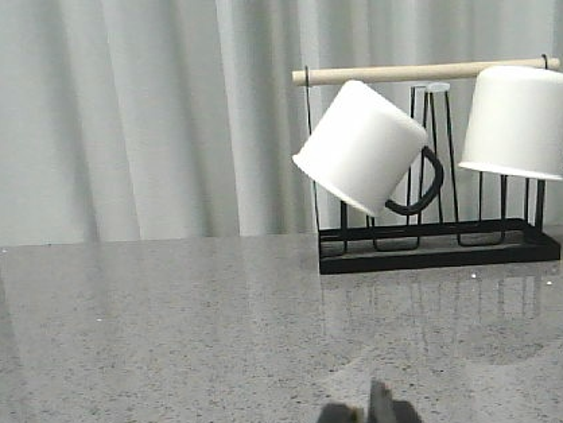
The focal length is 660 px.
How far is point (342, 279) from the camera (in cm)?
60.0
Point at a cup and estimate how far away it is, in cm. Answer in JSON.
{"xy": [358, 151], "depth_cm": 55.3}
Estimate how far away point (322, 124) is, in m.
0.572
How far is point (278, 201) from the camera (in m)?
0.794
